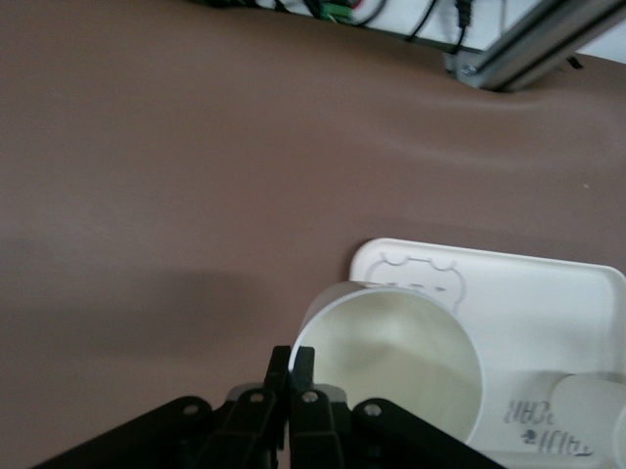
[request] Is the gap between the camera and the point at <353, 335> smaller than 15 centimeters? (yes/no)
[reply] no
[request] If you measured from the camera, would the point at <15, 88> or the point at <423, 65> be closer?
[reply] point at <15, 88>
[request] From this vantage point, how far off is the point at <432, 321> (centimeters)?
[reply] 19.1
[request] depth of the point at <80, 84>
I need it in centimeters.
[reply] 33.8
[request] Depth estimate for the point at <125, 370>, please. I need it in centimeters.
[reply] 33.1
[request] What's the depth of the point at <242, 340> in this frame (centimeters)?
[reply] 34.8
